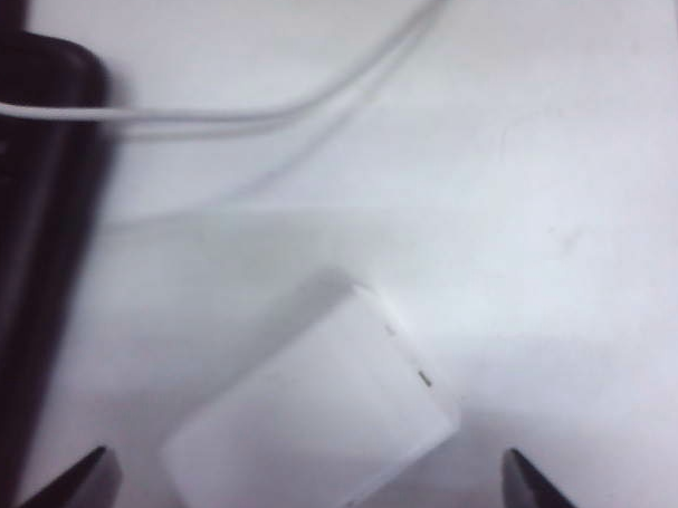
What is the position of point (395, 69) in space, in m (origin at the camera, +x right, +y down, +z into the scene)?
(0.018, -0.059, 0.163)

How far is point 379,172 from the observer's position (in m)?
0.16

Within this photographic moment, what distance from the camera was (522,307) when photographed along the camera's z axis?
142 millimetres

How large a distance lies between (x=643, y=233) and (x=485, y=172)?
4.6 cm

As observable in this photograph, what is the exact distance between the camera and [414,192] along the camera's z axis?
0.15 m

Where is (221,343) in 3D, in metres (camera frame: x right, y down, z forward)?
(-0.037, 0.028, 0.163)

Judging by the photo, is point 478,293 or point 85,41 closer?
point 478,293

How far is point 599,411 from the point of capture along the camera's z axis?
133 mm

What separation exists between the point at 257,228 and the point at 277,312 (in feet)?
0.09

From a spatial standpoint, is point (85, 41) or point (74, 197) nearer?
point (74, 197)

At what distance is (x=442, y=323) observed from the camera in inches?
5.77

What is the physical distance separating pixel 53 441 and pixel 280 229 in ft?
0.34

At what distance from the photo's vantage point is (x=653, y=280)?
0.14 m

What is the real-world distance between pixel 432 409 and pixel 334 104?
103 mm

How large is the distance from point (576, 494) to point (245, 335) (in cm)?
10.3

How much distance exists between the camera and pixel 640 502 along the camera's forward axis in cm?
12.7

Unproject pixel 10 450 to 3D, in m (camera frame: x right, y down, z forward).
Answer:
(-0.101, 0.060, 0.159)

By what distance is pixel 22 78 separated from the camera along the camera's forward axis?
152mm

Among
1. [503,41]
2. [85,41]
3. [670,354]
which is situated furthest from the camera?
[85,41]

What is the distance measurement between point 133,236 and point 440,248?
10.4 centimetres

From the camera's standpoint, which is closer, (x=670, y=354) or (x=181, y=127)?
(x=670, y=354)

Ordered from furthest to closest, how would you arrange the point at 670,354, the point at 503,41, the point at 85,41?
the point at 85,41
the point at 503,41
the point at 670,354

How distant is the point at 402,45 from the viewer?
0.16m
